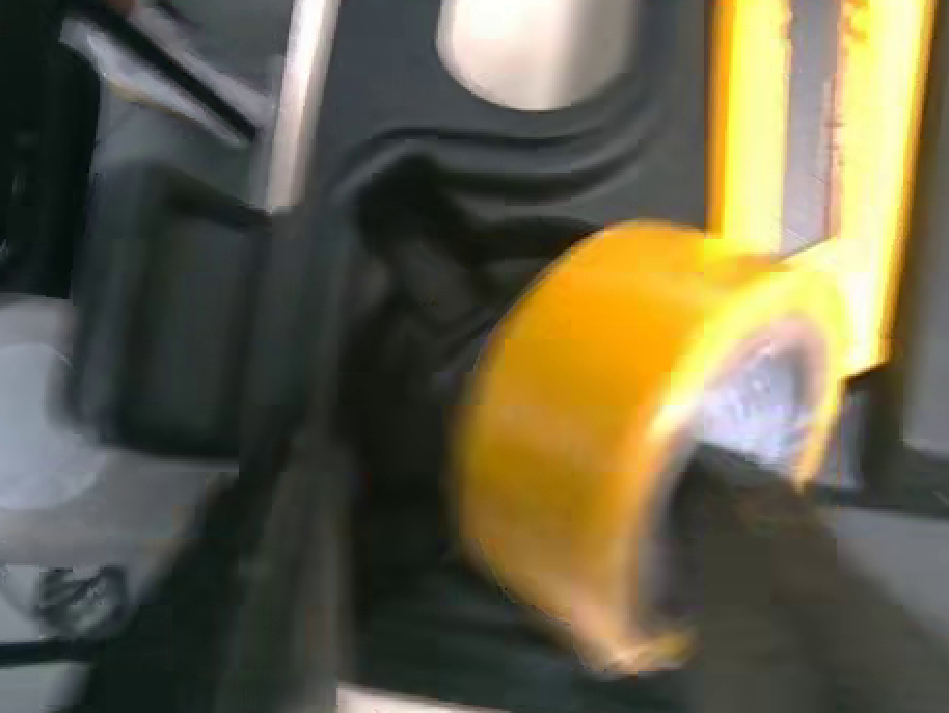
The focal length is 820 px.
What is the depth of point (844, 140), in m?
0.107
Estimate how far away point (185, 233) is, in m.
0.088
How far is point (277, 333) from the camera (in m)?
0.095
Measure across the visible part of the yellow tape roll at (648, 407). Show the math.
True size: about 4.3 cm
Edge pixels: (518, 595), (753, 258)
Apparent size = sqrt((753 - 518)^2 + (595 - 258)^2) = 411 px
